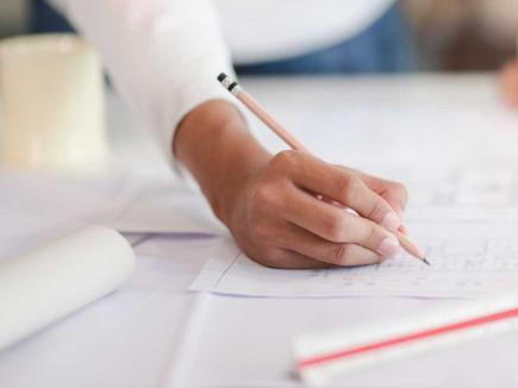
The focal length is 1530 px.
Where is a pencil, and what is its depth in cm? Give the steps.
Pixel: (298, 144)
Edge pixels: (219, 75), (429, 263)
Size in the image = √((429 - 219)² + (263 - 75)²) = 282 px
Physical size ≈ 16.5 cm
Depth = focal length × physical size / size in the image = 1530 × 16.5 / 282 = 89.5 cm
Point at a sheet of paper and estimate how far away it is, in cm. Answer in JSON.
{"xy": [485, 236], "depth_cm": 94.2}
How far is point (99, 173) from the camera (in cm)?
109.7
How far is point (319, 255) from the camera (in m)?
0.878
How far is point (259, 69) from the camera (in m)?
1.368
